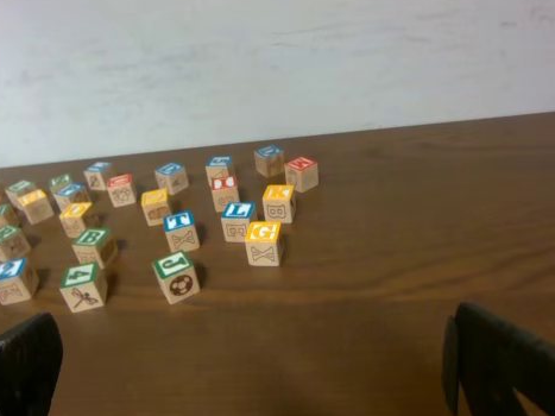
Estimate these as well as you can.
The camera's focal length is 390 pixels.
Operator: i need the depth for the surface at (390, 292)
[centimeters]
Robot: approximately 32.1 centimeters
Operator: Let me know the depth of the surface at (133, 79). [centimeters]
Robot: approximately 56.5 centimeters
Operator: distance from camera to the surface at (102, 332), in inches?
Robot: approximately 12.2 inches
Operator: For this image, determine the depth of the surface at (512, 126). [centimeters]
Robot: approximately 55.9 centimeters
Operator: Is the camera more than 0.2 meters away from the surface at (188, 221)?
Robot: yes
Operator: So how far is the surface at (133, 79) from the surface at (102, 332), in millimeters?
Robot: approximately 399 millimeters
